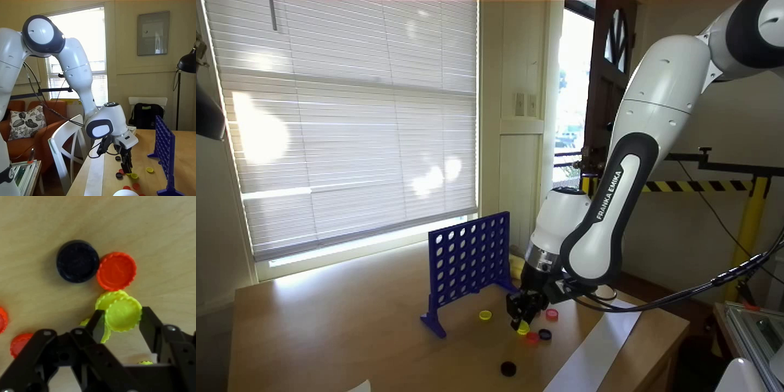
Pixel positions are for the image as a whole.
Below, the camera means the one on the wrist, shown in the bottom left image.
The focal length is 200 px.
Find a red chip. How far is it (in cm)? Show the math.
Pixel: (117, 271)
Edge pixels: (110, 291), (123, 252)
Size in the image = √((123 − 110)² + (291 − 252)²) = 41 px
True size ≈ 3.3 cm
Distance = focal length × true size / size in the image = 200 × 3.3 / 41 = 16.1 cm
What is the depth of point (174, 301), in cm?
19.3
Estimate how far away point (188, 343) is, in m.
0.101
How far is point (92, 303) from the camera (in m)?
0.178
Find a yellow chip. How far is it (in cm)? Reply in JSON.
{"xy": [123, 315], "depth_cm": 17.0}
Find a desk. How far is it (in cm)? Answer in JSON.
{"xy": [0, 250], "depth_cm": 13.9}
